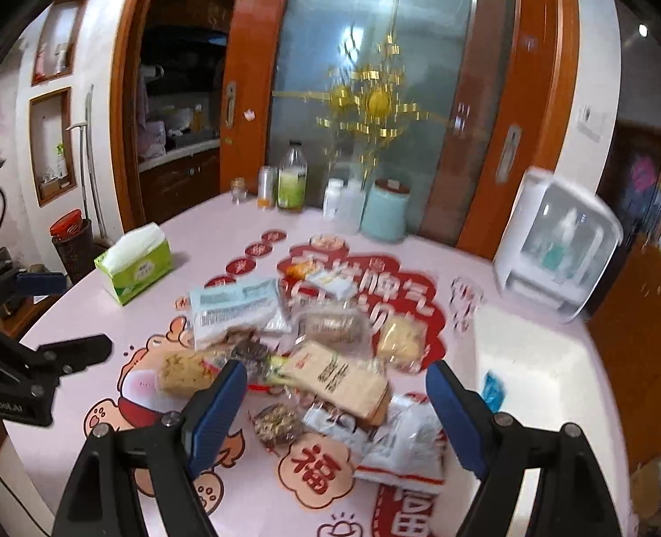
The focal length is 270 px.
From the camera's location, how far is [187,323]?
1.193ft

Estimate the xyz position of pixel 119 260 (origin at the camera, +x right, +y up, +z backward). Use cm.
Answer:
(-34.3, 2.0, -34.3)

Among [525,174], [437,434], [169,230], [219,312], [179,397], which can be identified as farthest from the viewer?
[169,230]

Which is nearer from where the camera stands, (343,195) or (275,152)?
(343,195)

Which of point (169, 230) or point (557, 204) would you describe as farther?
point (169, 230)

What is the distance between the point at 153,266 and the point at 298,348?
310mm

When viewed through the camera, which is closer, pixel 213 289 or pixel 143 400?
pixel 143 400

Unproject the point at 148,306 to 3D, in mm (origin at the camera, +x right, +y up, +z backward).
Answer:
(-305, -58, -377)

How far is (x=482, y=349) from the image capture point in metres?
0.377

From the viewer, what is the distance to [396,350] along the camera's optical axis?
344mm

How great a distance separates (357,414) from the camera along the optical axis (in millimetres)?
255

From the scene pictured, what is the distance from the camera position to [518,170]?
1.756 ft

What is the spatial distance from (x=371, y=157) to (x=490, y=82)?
395 mm

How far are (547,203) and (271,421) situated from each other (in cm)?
60.9

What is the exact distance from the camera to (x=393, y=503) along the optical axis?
19.5 centimetres

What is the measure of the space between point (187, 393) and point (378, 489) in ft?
0.775

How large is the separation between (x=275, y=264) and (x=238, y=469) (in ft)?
1.230

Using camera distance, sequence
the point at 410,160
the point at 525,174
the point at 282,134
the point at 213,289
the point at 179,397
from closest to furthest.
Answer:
the point at 179,397
the point at 213,289
the point at 525,174
the point at 410,160
the point at 282,134

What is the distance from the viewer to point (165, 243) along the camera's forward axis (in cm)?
42.3

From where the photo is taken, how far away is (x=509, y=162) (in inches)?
21.20

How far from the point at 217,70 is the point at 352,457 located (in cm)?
262.8

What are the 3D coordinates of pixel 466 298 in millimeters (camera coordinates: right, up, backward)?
(281, -59, -509)

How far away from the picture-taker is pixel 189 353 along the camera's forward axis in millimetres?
292
